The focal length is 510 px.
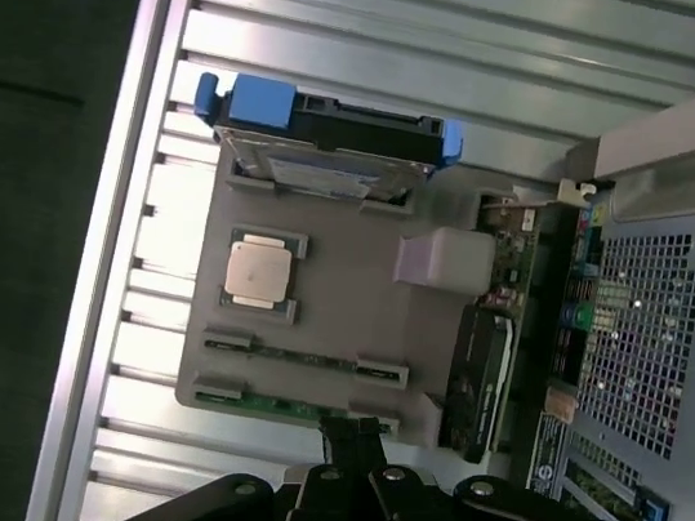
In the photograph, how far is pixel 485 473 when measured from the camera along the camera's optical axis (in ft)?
1.29

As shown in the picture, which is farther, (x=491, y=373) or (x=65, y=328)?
(x=65, y=328)

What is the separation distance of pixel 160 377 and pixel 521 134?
1.072 ft

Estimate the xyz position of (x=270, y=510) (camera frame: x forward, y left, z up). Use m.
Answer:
(0.101, 0.015, -0.049)

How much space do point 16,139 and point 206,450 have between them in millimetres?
1153

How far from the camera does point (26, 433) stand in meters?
1.17

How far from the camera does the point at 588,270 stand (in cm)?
34.7

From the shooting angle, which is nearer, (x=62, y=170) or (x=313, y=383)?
(x=313, y=383)

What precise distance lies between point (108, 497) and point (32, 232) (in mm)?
1025

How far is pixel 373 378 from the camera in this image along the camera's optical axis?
0.35 metres

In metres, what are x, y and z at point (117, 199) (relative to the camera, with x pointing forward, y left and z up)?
(0.369, 0.171, 0.046)

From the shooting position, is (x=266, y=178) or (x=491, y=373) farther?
(x=266, y=178)

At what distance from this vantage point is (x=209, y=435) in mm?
372

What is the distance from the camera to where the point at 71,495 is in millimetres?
366

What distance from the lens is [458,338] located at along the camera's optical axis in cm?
34.8

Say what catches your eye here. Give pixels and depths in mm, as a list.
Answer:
- grey tray (339, 307): 370 mm

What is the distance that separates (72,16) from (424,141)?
4.335 feet

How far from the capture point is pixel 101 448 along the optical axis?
36.9 centimetres
